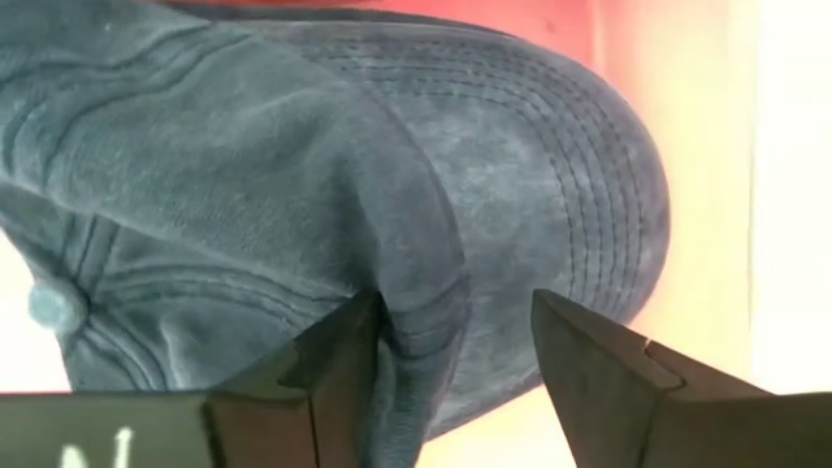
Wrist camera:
the grey hat above/below tool axis (wrist cam): 3.7 cm up.
the grey hat lateral side vs the fingertips: Left.
the grey hat offset from the fingertips along pointing direction: 1.0 cm.
